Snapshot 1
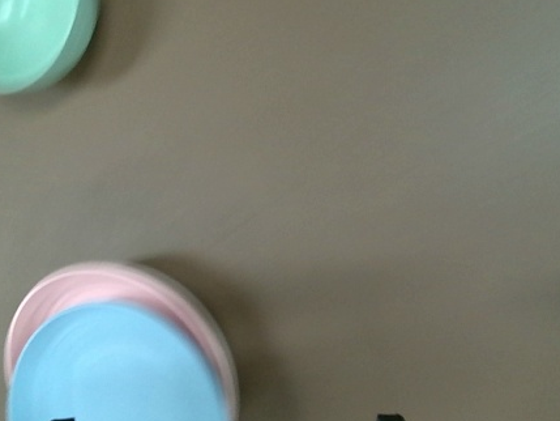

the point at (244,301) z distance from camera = 375 millimetres
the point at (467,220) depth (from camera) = 337 millimetres
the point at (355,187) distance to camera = 355 millimetres
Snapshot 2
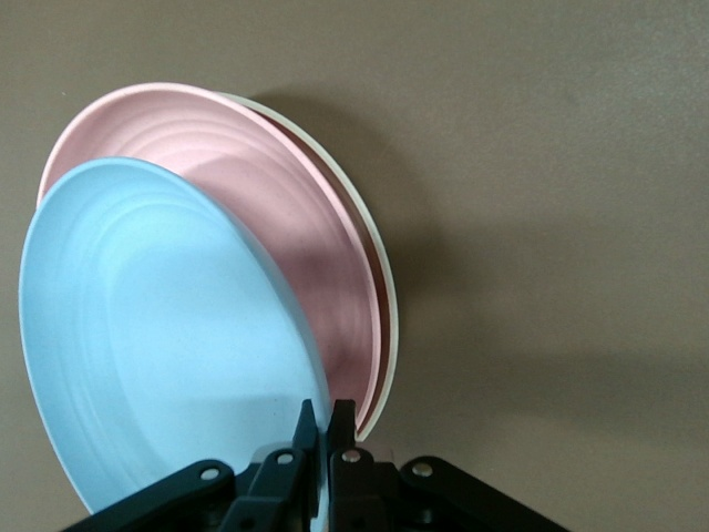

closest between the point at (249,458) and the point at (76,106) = The point at (249,458)
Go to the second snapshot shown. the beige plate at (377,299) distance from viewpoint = 188 millimetres
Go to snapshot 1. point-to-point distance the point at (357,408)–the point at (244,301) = 112 millimetres
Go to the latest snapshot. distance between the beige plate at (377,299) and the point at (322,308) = 31 millimetres
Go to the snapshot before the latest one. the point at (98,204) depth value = 401 millimetres
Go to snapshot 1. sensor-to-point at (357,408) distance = 355 millimetres
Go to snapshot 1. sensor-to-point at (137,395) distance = 344 millimetres
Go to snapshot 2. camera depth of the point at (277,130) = 183 millimetres
